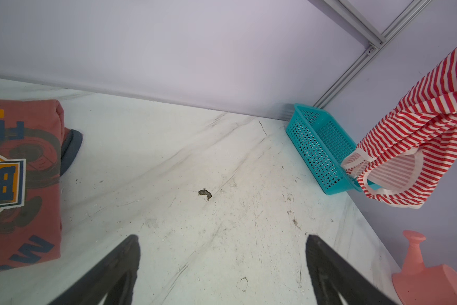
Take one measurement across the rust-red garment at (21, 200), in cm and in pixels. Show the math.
Physical size ≈ 21.3 cm
Opposite edges: (21, 101), (21, 266)
Size in pixels = 266 − 101 = 165 px
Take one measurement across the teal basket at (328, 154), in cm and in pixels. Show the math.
Physical size ≈ 33.0 cm
Opposite edges: (299, 104), (353, 188)
Size in pixels = √((353 − 299)² + (188 − 104)²) = 100 px
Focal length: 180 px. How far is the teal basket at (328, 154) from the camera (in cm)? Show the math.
Distance = focal length × physical size ÷ size in pixels = 180 × 33.0 ÷ 100 = 59.4 cm
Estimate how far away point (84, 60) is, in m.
0.39
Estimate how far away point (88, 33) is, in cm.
36.0
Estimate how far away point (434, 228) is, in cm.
53.9
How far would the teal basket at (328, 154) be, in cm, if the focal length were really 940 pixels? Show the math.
Distance = focal length × physical size ÷ size in pixels = 940 × 33.0 ÷ 100 = 310.2 cm
